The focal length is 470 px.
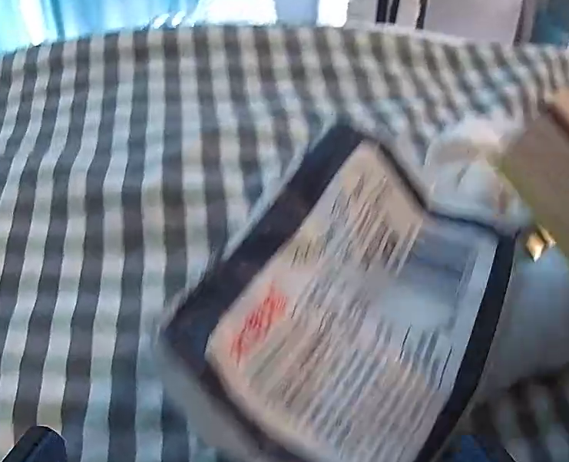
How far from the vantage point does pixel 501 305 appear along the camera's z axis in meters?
0.144

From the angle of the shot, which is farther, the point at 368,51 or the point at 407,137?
the point at 368,51

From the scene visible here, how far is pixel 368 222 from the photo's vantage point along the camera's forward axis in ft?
0.500

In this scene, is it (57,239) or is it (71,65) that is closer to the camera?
(57,239)

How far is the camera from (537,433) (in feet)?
0.483

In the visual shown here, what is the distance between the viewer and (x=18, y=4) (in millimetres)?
1480

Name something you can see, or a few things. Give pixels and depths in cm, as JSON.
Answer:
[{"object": "dark-edged sachet", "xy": [339, 325], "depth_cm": 13.2}]

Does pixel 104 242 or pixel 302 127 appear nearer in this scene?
pixel 104 242

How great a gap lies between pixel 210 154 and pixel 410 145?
0.342 ft

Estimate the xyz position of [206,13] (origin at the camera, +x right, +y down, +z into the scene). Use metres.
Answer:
(-0.222, -0.664, 1.313)

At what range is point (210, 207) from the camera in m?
0.207

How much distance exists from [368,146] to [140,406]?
119 millimetres

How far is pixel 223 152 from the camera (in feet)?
0.751

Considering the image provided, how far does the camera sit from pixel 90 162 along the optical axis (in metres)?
0.222

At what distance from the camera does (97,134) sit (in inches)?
9.31

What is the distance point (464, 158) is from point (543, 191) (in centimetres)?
10.3

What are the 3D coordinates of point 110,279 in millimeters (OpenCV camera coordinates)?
(-71, 19, 185)

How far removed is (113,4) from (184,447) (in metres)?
1.993
